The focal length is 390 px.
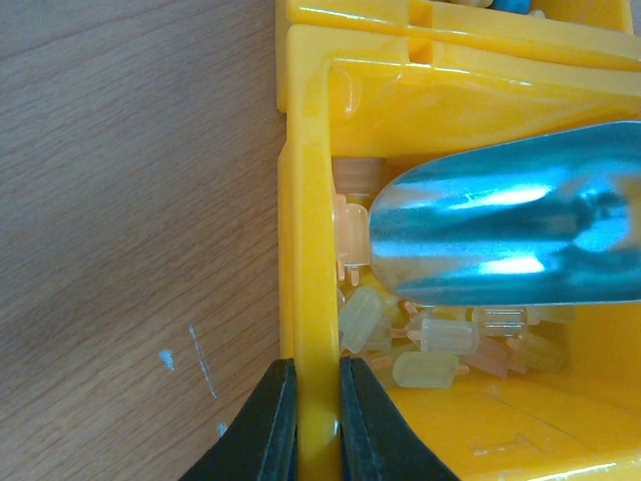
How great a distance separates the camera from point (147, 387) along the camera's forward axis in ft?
0.480

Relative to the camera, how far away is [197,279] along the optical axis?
0.155 meters

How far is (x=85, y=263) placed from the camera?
14.6cm

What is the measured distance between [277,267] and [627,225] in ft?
0.420

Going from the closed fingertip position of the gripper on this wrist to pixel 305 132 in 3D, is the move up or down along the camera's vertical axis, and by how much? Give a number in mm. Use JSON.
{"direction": "up", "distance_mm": 61}

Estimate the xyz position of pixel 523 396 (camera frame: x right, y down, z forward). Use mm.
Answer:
(86, 64, 162)

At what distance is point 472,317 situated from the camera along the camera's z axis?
7.08 inches

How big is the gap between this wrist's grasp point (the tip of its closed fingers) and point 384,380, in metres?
0.077

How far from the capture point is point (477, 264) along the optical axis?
0.483ft

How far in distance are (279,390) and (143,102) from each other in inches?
5.31

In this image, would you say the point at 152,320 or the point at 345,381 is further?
the point at 152,320

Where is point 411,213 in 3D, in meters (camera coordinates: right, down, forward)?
(0.037, -0.011, 0.155)

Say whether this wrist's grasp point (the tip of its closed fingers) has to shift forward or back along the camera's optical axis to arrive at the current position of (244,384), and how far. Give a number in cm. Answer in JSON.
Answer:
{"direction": "forward", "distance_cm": 6.0}

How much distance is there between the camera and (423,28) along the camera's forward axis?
10.6 centimetres

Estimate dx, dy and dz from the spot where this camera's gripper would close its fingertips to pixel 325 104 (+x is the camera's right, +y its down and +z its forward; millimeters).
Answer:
(1, -68, 1)

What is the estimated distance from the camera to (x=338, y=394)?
86mm

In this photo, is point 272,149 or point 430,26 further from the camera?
point 272,149

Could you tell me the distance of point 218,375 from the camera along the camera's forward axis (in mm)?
153

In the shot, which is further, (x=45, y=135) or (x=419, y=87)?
(x=45, y=135)

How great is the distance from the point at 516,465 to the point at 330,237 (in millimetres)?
86

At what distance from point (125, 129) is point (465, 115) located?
0.425ft

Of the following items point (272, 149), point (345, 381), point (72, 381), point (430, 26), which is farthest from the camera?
point (272, 149)

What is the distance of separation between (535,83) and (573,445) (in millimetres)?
114

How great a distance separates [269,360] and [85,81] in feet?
0.435

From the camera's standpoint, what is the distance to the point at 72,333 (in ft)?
0.465

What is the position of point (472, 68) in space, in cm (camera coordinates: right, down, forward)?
(4.5, -5.0, 11.2)

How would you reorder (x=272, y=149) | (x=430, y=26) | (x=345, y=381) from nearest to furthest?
(x=345, y=381), (x=430, y=26), (x=272, y=149)
